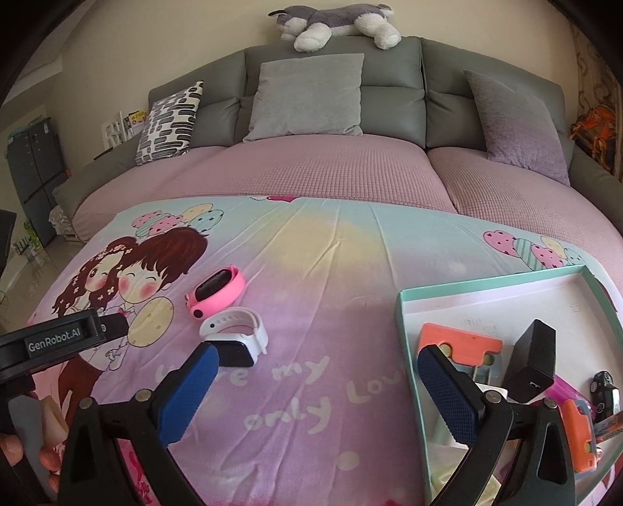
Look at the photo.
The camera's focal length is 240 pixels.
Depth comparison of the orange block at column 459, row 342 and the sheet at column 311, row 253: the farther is the sheet.
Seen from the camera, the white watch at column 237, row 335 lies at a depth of 16.0 centimeters.
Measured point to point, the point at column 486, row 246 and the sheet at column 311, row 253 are 21.7 centimeters apart.
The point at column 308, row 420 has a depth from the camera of 14.1 centimeters.
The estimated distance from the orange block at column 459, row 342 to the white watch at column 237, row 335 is 15.8 centimeters.
